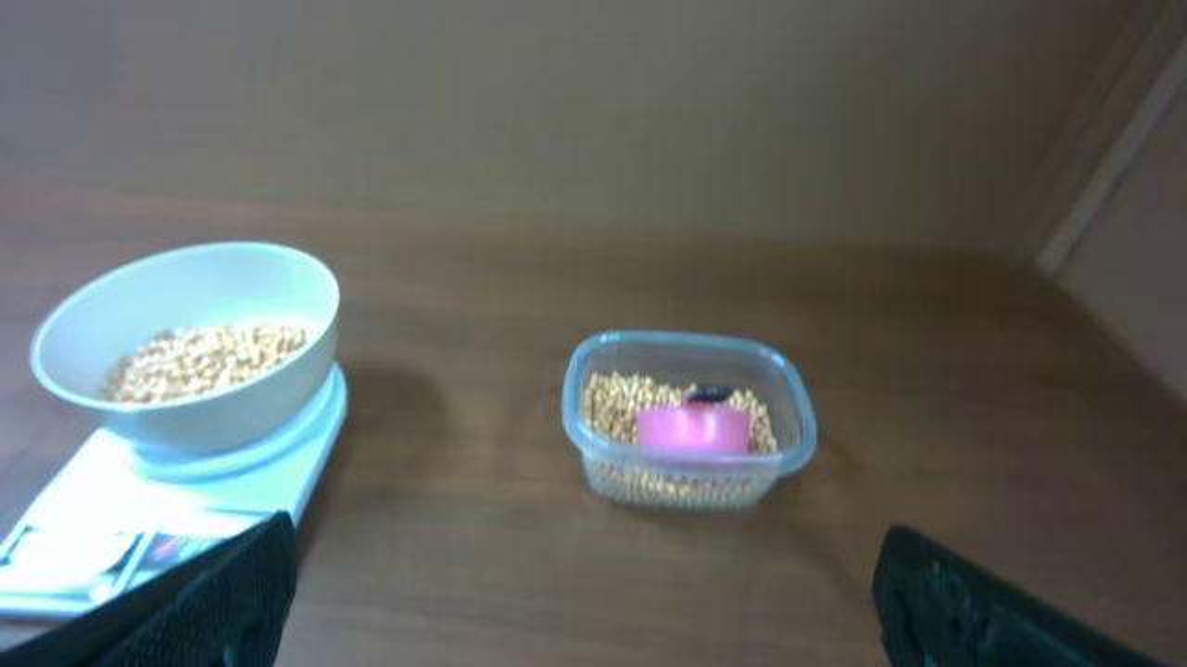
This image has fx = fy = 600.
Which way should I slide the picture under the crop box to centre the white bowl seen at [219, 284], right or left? right
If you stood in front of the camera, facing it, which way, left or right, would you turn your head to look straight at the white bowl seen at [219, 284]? right
